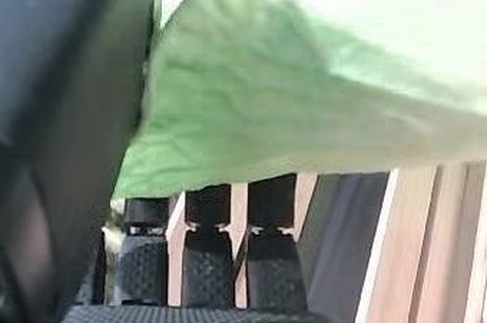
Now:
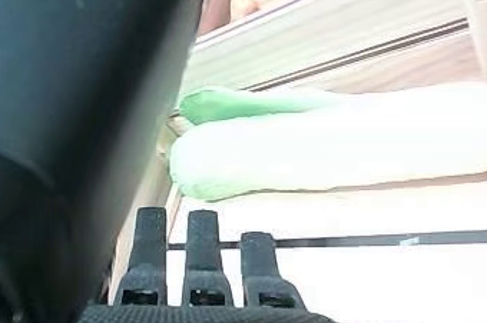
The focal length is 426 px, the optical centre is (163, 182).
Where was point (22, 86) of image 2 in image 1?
moved
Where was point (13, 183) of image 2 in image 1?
on the gripper
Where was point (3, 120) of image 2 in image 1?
moved
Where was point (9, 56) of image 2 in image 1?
moved
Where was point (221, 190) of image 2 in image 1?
out of view
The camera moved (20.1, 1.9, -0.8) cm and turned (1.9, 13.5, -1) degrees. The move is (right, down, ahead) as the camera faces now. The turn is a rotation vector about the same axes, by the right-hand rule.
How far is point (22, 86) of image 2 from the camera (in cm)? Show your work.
Match in image 1: it moved, so can't triangulate
Depth by eye ≈ 5.8 cm
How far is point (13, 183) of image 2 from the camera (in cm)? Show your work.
Match in image 1: it moves with the camera, so can't triangulate
Depth by eye ≈ 5.4 cm
